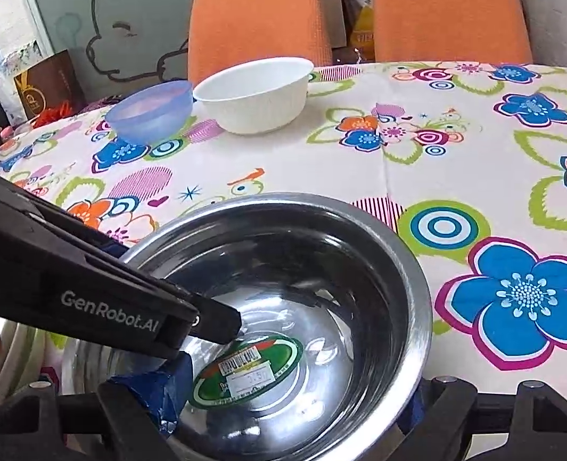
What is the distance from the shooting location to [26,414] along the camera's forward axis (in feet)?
0.228

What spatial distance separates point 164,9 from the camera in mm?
1355

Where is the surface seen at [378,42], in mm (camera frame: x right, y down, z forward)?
(212, -428, 815)

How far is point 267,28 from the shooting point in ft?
2.765

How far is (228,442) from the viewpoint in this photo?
129mm

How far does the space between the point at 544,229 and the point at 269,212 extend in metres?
0.164

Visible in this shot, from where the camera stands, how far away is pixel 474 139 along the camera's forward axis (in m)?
0.290

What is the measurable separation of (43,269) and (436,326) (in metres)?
0.159

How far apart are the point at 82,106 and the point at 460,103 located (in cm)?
170.1

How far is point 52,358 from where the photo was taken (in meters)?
0.198

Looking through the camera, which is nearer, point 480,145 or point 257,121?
point 480,145

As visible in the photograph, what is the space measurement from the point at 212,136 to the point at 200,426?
0.299 metres

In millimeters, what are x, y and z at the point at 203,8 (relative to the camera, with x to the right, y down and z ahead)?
(-200, -561, 875)

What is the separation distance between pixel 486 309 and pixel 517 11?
34.78 inches

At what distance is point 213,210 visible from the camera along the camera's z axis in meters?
0.173

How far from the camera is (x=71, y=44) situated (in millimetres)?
1494

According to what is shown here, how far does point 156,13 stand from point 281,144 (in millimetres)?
1404

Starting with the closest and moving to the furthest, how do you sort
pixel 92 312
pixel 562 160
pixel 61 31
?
pixel 92 312 → pixel 562 160 → pixel 61 31

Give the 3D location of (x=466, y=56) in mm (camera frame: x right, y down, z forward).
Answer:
(411, -404, 779)

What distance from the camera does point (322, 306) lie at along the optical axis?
6.44 inches

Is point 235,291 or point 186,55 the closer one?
point 235,291

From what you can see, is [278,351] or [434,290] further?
[434,290]

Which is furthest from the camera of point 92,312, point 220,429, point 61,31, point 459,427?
point 61,31
